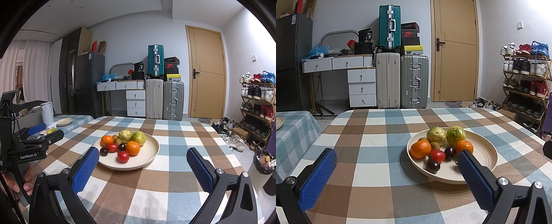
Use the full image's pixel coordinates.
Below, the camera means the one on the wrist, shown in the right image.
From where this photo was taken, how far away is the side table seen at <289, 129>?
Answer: 57.7 centimetres
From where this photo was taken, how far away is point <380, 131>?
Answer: 46.4 centimetres
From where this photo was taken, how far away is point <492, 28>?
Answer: 235.1 centimetres
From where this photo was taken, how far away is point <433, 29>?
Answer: 248.9 centimetres
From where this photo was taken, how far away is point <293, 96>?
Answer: 165.7 centimetres
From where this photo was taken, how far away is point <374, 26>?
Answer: 220.7 centimetres
